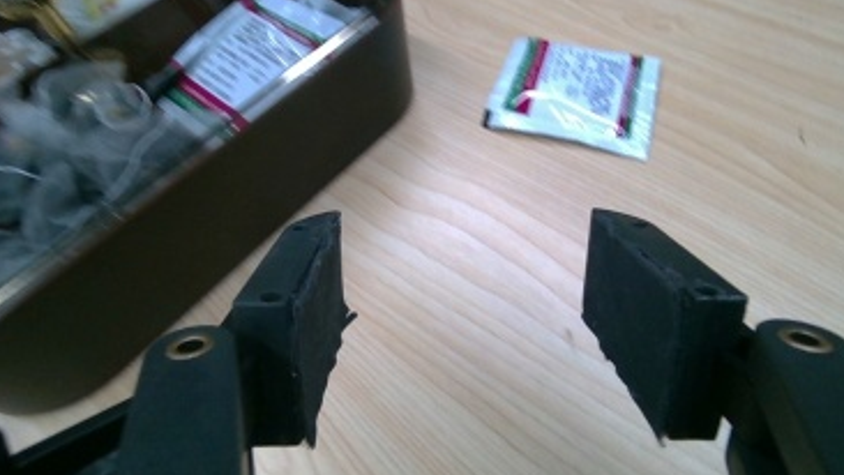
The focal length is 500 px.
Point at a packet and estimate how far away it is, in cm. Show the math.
Pixel: (575, 91)
Endpoints: (499, 77), (653, 109)
Size in the image = sqrt((653 - 499)^2 + (109 - 77)^2) = 157 px
True size ≈ 8.2 cm
Distance from the camera = focal length * true size / size in the image = 500 * 8.2 / 157 = 26.1 cm
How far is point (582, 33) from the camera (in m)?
0.30
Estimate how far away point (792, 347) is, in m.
0.06
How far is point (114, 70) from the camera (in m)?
0.22
